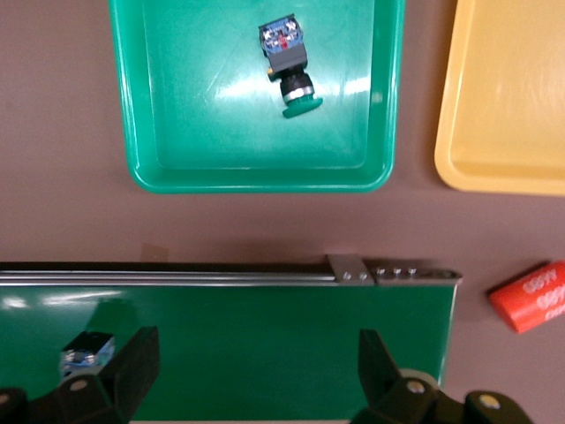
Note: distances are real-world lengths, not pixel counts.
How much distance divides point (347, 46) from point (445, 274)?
0.760ft

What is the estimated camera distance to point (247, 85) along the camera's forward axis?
326mm

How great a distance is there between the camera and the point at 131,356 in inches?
4.87

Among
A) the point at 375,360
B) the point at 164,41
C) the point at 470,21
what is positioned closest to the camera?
the point at 375,360

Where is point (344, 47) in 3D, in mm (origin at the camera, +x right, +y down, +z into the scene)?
(56, -155, 318)

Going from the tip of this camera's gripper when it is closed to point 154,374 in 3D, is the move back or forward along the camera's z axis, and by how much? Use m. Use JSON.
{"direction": "back", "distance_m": 0.020}

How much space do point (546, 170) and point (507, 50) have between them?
0.12 metres

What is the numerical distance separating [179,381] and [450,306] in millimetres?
266

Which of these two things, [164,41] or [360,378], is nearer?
[360,378]

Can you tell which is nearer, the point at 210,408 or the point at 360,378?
the point at 360,378

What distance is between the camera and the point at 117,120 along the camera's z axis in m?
0.33

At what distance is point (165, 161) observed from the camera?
1.123 ft

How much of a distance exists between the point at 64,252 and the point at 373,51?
14.95 inches

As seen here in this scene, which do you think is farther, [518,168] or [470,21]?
[518,168]

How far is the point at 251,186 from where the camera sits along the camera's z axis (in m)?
0.33

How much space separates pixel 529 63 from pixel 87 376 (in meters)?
0.41

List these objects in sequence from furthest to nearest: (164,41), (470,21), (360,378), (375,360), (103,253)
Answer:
1. (103,253)
2. (164,41)
3. (470,21)
4. (360,378)
5. (375,360)

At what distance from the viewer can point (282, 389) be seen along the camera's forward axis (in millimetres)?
330

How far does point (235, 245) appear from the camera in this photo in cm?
36.8

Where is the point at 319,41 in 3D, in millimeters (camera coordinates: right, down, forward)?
(32, -160, 317)

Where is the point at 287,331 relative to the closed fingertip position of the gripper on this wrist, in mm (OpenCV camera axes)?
(13, 49, 151)

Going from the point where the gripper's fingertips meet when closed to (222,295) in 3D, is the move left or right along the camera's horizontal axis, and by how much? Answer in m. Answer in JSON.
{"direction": "left", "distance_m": 0.045}

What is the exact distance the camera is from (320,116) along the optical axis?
0.33m

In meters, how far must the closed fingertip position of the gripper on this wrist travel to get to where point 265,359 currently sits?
0.18

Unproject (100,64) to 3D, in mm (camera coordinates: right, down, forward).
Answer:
(-175, -141, 321)

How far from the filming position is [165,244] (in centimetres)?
36.7

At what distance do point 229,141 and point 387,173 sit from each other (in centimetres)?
15.7
